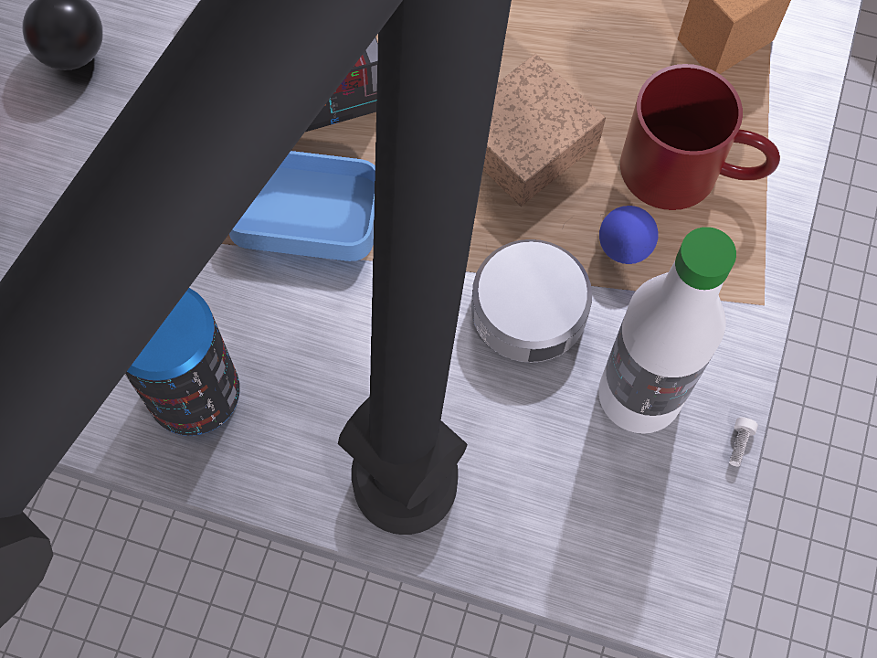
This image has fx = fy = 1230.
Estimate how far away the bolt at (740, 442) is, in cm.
86.4
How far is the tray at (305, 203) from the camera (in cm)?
95.0
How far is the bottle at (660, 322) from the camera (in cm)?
73.5
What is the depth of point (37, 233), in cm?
33.2
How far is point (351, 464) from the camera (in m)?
0.857
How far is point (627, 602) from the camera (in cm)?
82.2
